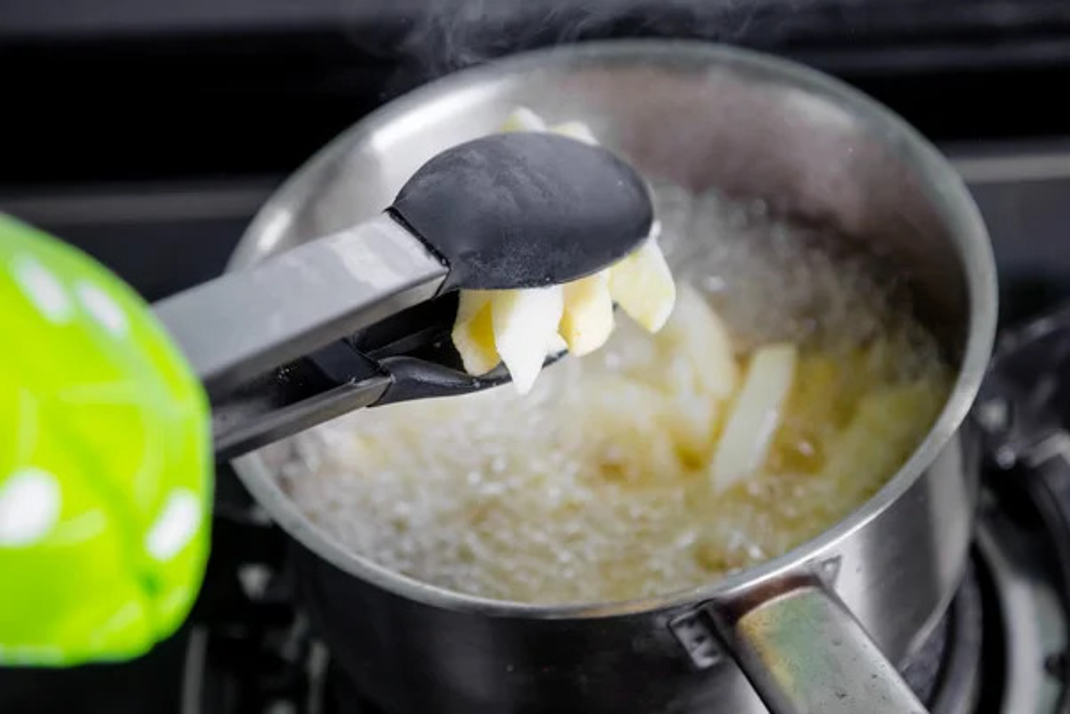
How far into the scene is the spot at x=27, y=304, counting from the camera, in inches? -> roughly 14.1 in
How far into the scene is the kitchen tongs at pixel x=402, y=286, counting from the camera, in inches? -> roughly 16.8 in
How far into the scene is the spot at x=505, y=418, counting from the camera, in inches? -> roughly 22.2 in
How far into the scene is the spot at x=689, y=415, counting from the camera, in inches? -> roughly 21.8 in
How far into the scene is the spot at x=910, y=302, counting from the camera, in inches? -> roughly 22.8 in
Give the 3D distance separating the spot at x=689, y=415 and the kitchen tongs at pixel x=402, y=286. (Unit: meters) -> roughly 0.146 m
